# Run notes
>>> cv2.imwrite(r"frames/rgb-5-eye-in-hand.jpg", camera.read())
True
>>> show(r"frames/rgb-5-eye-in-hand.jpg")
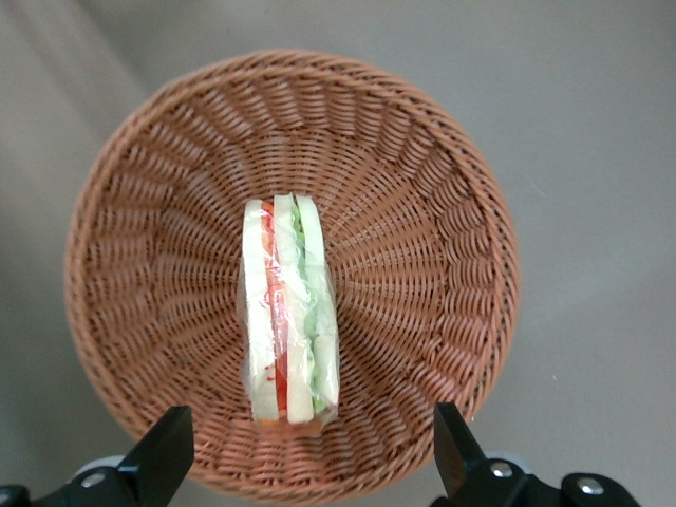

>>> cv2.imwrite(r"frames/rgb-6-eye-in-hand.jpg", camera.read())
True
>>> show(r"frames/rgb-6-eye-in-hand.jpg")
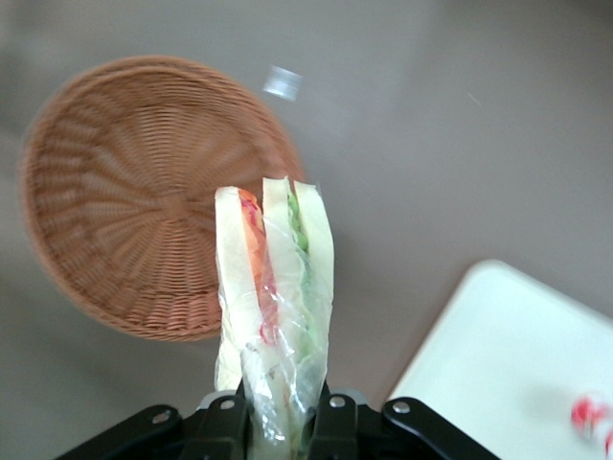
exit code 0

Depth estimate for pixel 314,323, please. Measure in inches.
4.9 inches

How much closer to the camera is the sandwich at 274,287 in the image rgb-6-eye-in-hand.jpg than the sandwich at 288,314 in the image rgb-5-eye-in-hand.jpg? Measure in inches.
3.1 inches

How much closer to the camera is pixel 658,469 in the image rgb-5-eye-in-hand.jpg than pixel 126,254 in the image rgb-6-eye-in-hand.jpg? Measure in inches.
4.4 inches

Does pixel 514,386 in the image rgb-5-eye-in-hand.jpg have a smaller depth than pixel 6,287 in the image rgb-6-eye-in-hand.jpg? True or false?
true

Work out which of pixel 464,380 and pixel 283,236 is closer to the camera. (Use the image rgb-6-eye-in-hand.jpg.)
pixel 283,236

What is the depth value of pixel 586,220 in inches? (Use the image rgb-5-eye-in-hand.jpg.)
12.0 inches

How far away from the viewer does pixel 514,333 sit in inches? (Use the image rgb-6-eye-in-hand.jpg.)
18.4 inches

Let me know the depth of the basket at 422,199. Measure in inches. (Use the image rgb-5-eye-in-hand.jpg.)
11.3 inches

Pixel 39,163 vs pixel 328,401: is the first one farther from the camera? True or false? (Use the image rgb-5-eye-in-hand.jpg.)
true

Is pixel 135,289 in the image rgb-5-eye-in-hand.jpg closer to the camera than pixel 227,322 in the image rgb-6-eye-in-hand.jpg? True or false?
false

